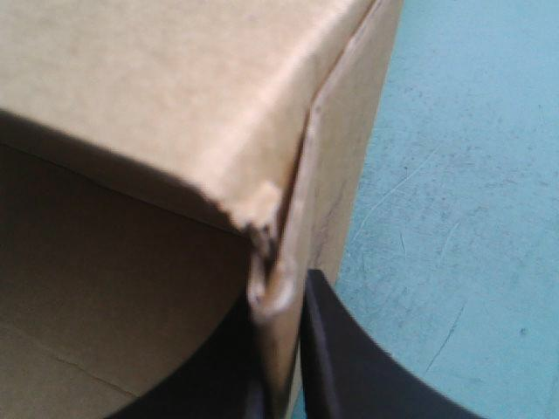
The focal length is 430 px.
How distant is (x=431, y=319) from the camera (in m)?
0.236

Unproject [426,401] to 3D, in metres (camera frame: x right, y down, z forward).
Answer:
(0.021, 0.031, 0.063)

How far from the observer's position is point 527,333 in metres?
0.232

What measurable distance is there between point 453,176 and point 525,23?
18.2 cm

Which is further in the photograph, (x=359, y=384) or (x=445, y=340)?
(x=445, y=340)

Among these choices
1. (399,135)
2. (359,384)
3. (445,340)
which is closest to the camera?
(359,384)

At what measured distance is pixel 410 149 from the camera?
0.297 m

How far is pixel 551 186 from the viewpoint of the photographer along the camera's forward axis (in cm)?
28.1

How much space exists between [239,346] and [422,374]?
0.174 metres

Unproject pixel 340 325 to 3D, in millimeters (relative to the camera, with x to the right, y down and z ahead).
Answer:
(13, 28, 89)

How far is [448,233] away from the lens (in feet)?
0.863

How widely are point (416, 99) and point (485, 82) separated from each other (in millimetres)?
57

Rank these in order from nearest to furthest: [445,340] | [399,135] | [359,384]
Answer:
[359,384] < [445,340] < [399,135]

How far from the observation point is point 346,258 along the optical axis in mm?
254

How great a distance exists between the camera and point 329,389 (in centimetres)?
6.7

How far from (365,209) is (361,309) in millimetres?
64

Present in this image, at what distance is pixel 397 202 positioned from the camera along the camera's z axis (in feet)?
0.902

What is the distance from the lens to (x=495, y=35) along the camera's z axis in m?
0.360

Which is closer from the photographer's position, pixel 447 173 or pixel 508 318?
pixel 508 318

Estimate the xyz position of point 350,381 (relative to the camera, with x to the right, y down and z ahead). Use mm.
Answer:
(11, 31, 69)

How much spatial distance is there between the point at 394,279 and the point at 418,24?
0.233 meters

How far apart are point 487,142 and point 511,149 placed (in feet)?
0.051
